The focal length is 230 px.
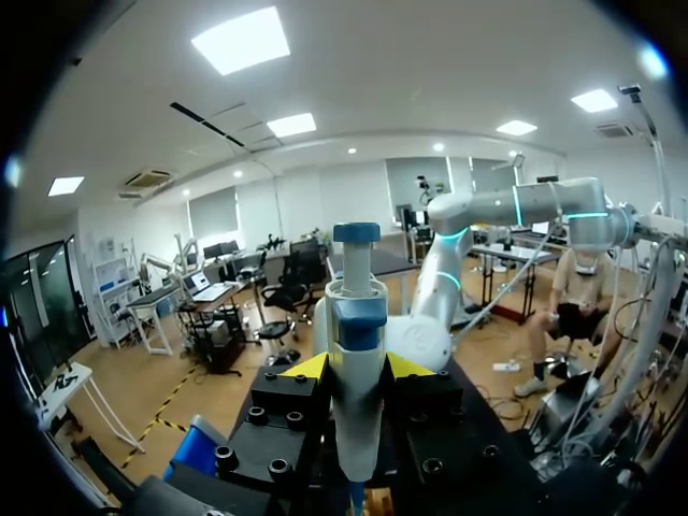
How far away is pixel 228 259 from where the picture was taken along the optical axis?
15.828 ft

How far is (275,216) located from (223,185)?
1563 mm

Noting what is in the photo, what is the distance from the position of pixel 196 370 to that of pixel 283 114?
10.151 feet

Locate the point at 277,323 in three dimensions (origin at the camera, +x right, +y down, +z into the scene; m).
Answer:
(-0.750, 0.524, 2.083)

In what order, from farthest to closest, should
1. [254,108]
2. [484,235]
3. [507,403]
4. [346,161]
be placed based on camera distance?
[346,161] > [484,235] > [254,108] > [507,403]

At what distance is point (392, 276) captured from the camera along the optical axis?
6.157 ft

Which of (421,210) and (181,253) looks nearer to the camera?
(181,253)

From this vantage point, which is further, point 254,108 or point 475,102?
point 475,102

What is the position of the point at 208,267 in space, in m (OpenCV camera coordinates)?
(-3.536, -0.044, 4.667)

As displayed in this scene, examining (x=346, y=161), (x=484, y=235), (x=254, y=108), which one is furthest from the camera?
(x=346, y=161)

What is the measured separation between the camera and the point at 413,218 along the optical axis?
5.165m

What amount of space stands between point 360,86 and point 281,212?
3743 mm

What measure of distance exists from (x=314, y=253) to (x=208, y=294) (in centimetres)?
167.7

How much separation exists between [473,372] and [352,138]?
3.595 m

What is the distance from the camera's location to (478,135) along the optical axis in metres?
3.341

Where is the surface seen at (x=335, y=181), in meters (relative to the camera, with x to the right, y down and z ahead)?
(-0.451, -2.037, 5.015)

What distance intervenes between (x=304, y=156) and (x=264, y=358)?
11.640 ft

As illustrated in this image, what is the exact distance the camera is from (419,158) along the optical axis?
502.5 cm

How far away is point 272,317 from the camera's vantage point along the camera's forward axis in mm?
3030

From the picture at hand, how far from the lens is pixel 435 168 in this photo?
5.114 metres

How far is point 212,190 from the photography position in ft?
15.277

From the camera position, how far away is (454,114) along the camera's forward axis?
256.5 cm

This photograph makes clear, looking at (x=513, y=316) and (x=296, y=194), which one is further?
(x=296, y=194)
